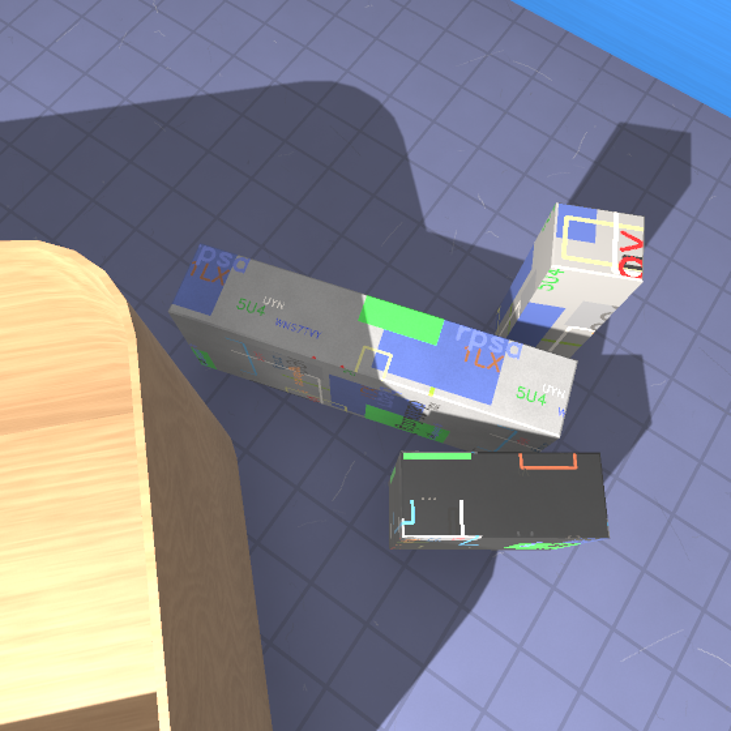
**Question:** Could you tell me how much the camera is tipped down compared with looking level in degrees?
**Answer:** Roughly 71°.

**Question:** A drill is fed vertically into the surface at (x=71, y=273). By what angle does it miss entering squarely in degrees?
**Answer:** Roughly 90°.

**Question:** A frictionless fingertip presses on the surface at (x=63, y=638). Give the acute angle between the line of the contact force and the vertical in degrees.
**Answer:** Roughly 0°.

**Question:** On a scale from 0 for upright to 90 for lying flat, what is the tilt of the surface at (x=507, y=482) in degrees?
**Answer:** Roughly 90°.

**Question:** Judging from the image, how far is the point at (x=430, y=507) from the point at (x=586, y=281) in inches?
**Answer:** Roughly 4 inches.

